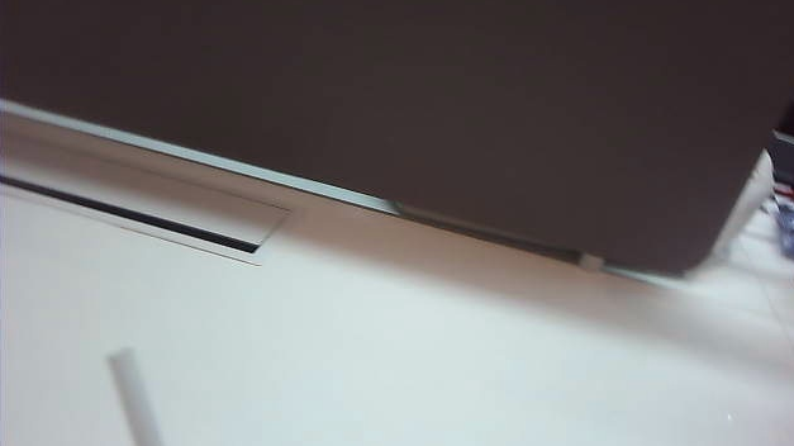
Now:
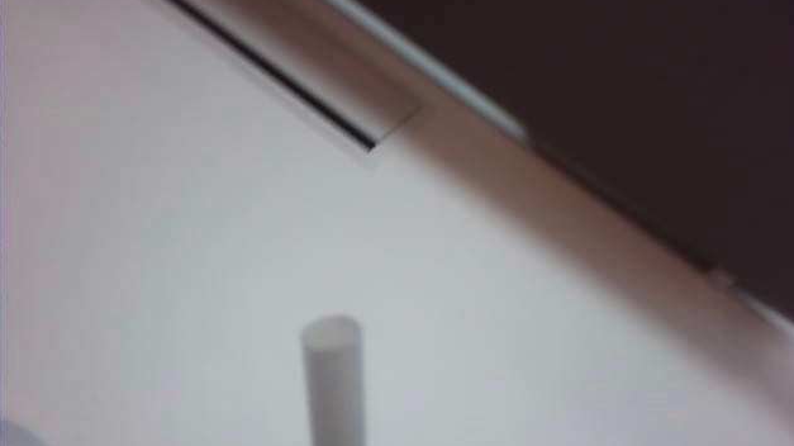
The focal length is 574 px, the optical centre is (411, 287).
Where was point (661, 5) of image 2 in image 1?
[439, 67]
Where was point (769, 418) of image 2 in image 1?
[673, 354]
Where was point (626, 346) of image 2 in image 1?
[527, 336]
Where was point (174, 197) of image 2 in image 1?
[79, 338]
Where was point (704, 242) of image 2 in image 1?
[562, 236]
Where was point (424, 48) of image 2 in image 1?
[279, 166]
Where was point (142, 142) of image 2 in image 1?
[40, 304]
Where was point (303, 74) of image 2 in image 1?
[178, 215]
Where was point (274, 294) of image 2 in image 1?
[191, 387]
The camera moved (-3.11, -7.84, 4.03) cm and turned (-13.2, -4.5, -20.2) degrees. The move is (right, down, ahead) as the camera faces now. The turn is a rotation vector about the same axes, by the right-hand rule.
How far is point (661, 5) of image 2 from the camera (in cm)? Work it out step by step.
In image 1: (439, 67)
Lens distortion: small
With the camera's turn undone = (439, 67) rotated by (13.2, 4.5, 20.2) degrees = (600, -68)
Parallax in y = -68 - 5 = -73 px
Pixels from centre = -68 - 287 = -355 px
Depth = (focal length × move down - pixels from centre × move ahead) / parallax = (574 × (-7.84) - (-355) × 4.03) / (-73) = (-4500.16 - (-1430.65)) / (-73) = -3069.51 / (-73) = 42.0 cm
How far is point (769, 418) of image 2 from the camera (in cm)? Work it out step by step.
In image 1: (673, 354)
Lens distortion: small
With the camera's turn undone = (673, 354) rotated by (13.2, 4.5, 20.2) degrees = (706, 320)
Parallax in y = 320 - 418 = -98 px
Pixels from centre = 320 - 287 = 33 px
Depth = (focal length × move down - pixels from centre × move ahead) / parallax = (574 × (-7.84) - 33 × 4.03) / (-98) = (-4500.16 - 132.99) / (-98) = -4633.15 / (-98) = 47.3 cm
